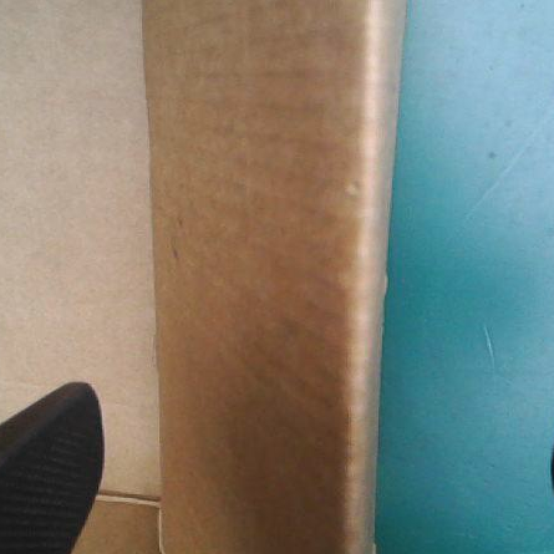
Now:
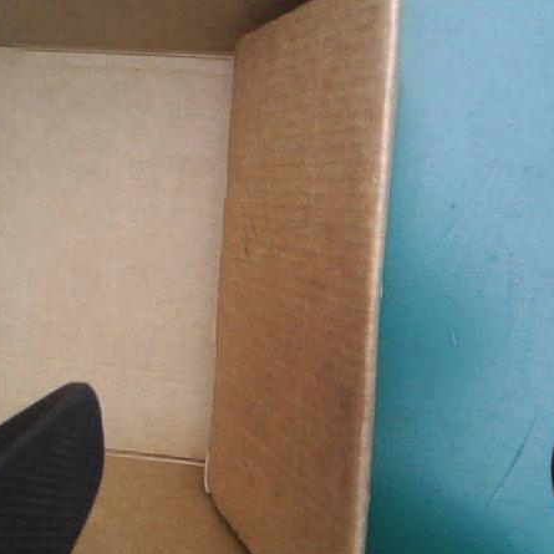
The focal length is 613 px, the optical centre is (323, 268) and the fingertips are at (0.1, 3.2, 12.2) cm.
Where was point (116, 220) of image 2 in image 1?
[6, 188]
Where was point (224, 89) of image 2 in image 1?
out of view
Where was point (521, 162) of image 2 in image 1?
out of view
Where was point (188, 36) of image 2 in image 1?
out of view
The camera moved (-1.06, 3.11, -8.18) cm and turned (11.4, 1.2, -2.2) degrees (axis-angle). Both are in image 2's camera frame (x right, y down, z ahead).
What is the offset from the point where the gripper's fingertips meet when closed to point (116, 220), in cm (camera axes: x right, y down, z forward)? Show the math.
In image 1: (6, 188)
Lens distortion: small
Corrected for the turn = (6, 188) rotated by (-11.4, -1.2, 2.2) degrees = (-7, 298)
Shift in x = -7 - 116 = -123 px
Pixels from centre = -7 - 323 = -330 px
Depth = (focal length · move right - pixels from centre · move ahead) / shift = (613 · (-1.06) - (-330) · (-8.18)) / (-123) = (-649.78 - 2699.4) / (-123) = -3349.18 / (-123) = 27.2 cm
Right of the camera = (x - centre x) · depth / focal length = (116 - 323) · 27.2 / 613 = -9.2 cm
Down from the camera = (y - centre y) · depth / focal length = (220 - 268) · 27.2 / 613 = -2.1 cm
From the fingertips = (right, down, depth) - fingertips = (-9.2, -2.1, 27.2) - (0.1, 3.2, 12.2) = (-9.3, -5.3, 15.0) cm
Would the fingertips close on that exact spot? no
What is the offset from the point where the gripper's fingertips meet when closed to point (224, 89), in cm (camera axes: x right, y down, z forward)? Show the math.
In image 1: out of view, so can't triangulate
Estimated depth ≈ 26.9 cm
Right of the camera = (x - centre x) · depth / focal length = (224 - 323) · 26.9 / 613 = -4.3 cm
Down from the camera = (y - centre y) · depth / focal length = (89 - 268) · 26.9 / 613 = -7.9 cm
From the fingertips = (right, down, depth) - fingertips = (-4.3, -7.9, 26.9) - (0.1, 3.2, 12.2) = (-4.4, -11.1, 14.7) cm
Would the fingertips close on that exact spot? no
